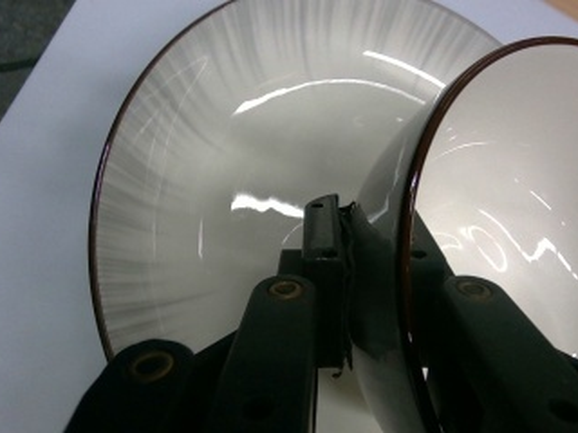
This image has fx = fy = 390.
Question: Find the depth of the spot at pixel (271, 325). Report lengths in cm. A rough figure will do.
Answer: 6cm

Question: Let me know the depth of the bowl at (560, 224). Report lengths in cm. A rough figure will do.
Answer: 12cm

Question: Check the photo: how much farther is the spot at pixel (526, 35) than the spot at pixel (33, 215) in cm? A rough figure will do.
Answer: 9cm

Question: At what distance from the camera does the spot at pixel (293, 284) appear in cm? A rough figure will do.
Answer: 7cm

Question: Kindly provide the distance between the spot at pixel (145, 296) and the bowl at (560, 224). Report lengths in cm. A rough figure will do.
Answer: 13cm

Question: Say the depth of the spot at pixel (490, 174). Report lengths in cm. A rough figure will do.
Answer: 12cm

